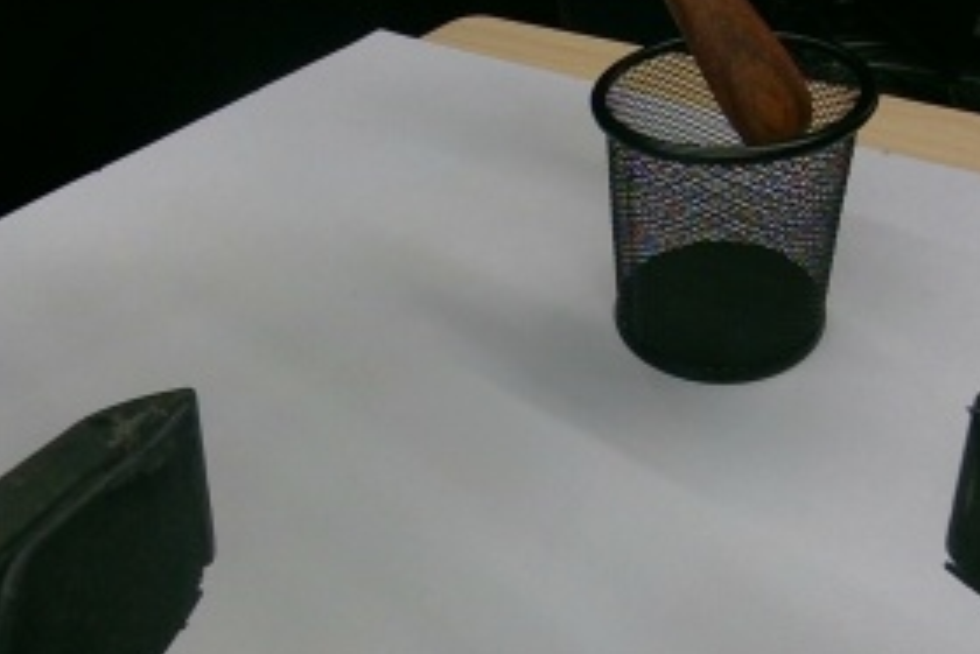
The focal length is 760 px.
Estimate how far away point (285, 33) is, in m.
0.892
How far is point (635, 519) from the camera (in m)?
0.248
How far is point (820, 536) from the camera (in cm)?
23.4
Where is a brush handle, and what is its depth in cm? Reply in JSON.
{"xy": [754, 78], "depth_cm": 23.0}
